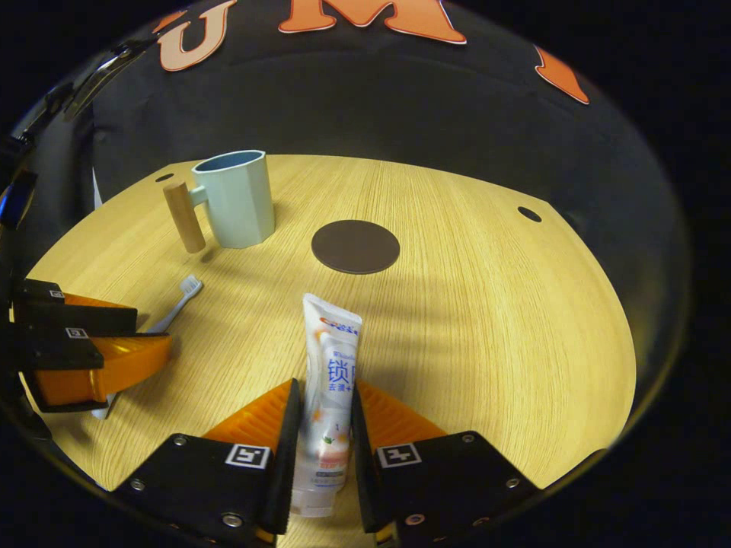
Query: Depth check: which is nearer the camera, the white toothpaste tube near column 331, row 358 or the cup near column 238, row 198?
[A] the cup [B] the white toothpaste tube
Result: B
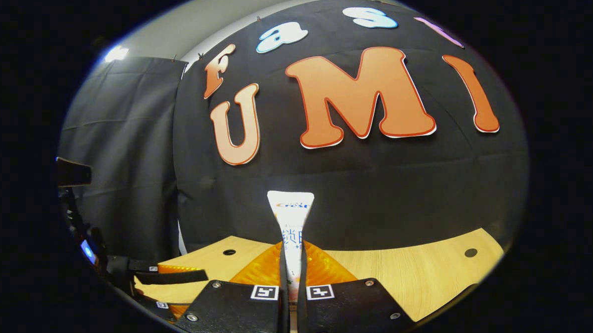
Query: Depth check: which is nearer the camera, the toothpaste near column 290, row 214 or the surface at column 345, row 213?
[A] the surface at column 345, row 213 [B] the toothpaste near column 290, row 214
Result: B
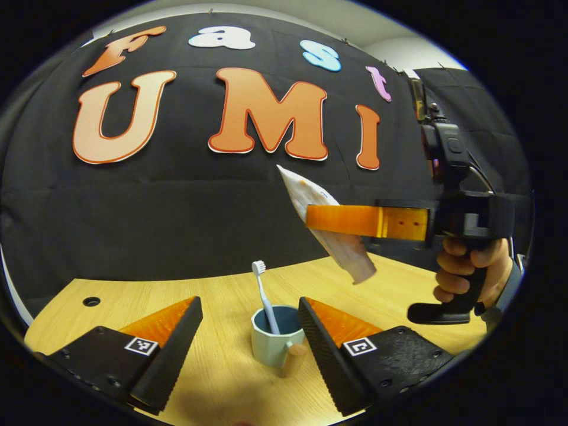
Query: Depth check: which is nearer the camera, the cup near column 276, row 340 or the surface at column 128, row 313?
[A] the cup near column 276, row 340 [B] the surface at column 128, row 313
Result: A
